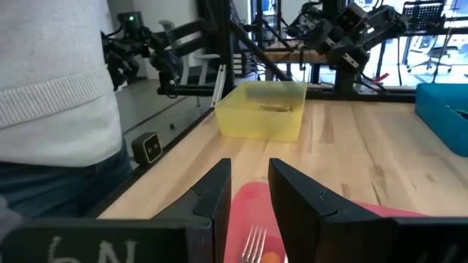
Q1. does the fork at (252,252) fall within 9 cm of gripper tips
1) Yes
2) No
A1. 2

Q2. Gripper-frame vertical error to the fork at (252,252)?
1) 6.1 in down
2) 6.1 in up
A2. 1

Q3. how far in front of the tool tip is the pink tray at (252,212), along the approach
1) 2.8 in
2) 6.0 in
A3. 2

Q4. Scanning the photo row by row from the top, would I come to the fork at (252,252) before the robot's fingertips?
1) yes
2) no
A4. 2

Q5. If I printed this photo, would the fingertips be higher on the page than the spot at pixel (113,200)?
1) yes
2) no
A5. 1

